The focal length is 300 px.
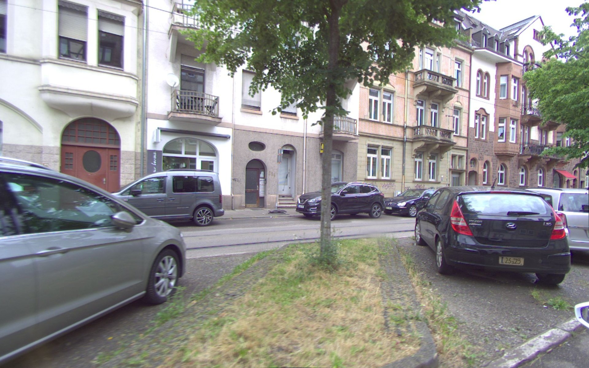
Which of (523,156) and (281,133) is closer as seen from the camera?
(281,133)

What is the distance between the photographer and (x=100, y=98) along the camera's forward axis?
11.6 meters

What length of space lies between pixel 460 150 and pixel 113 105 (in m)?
24.5

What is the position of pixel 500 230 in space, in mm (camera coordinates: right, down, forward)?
(3020, 628, 4468)

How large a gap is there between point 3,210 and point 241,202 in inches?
524

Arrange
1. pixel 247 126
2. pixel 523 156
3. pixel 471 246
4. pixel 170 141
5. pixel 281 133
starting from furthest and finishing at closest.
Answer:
pixel 523 156 → pixel 281 133 → pixel 247 126 → pixel 170 141 → pixel 471 246

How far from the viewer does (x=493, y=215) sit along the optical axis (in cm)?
454

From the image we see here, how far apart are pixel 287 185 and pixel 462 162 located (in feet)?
53.1

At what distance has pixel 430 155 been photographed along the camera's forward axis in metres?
23.4

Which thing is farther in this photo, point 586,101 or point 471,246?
point 586,101

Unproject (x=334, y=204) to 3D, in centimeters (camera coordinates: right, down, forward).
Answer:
(161, 75, 1284)

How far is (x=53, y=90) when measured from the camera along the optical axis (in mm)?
10855

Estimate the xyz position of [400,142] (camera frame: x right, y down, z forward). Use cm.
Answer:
(730, -298, 2125)

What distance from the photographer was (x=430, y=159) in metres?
23.0

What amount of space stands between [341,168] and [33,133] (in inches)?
569

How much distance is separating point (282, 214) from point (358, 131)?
8714 millimetres

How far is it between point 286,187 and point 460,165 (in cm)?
1615

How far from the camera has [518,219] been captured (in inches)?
178

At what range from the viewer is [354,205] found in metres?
13.3

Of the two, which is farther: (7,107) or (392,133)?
(392,133)

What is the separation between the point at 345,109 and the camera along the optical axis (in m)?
3.95

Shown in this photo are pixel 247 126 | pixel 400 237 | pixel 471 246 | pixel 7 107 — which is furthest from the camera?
pixel 247 126

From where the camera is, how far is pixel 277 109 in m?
5.10
